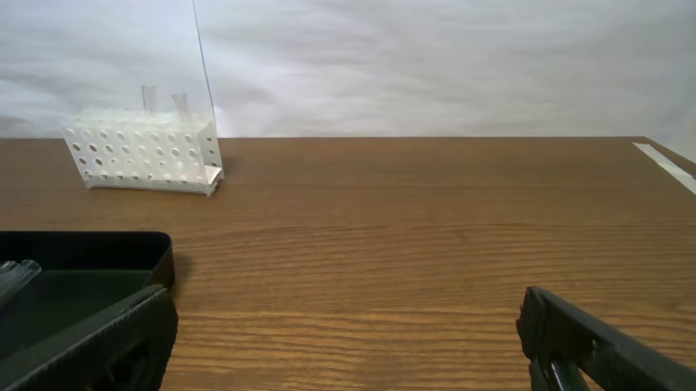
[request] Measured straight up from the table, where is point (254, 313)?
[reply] It's 0 centimeters up.
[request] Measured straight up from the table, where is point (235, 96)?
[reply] It's 7 centimeters up.
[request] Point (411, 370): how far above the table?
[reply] It's 0 centimeters up.
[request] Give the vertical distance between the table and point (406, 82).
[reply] Its height is 10 centimeters.
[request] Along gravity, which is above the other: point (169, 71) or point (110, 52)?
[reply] It's point (110, 52).
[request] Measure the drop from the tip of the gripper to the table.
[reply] I'd estimate 17 centimeters.
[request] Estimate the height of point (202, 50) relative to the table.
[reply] Its height is 15 centimeters.
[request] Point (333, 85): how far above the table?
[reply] Its height is 9 centimeters.
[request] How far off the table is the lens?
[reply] The camera is at 25 centimeters.
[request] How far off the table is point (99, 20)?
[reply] It's 19 centimeters up.
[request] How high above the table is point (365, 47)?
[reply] It's 15 centimeters up.
